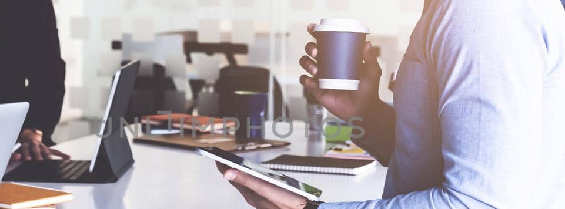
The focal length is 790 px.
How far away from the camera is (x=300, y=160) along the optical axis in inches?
90.4

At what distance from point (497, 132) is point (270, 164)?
1.28 meters

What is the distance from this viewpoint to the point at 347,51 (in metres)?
1.37

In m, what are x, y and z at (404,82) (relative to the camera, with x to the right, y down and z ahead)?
(0.18, -0.03, 1.21)

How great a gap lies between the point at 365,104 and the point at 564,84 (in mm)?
473

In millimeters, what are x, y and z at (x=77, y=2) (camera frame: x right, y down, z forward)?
(-1385, -692, 5283)

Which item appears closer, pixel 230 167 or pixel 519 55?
pixel 519 55

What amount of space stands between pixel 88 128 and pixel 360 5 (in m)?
2.03

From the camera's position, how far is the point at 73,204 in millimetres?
1679

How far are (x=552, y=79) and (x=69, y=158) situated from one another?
161 centimetres

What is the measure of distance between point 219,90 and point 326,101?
135 inches

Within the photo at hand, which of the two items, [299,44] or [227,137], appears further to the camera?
[299,44]

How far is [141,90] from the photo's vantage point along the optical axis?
5314mm

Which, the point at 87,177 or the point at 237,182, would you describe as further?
the point at 87,177

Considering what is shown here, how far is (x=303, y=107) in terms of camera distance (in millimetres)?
4996

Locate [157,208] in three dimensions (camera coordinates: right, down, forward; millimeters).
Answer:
(-265, 222, 1659)

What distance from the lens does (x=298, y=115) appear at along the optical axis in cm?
501

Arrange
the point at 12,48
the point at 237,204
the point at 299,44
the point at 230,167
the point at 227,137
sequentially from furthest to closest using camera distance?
the point at 299,44
the point at 12,48
the point at 227,137
the point at 237,204
the point at 230,167

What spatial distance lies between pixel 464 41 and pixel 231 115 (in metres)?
1.83

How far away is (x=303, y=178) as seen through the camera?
2.10 meters

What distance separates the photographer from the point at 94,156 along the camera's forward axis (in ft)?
6.55

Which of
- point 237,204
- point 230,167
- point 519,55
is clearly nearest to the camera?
point 519,55

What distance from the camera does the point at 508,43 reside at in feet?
3.36
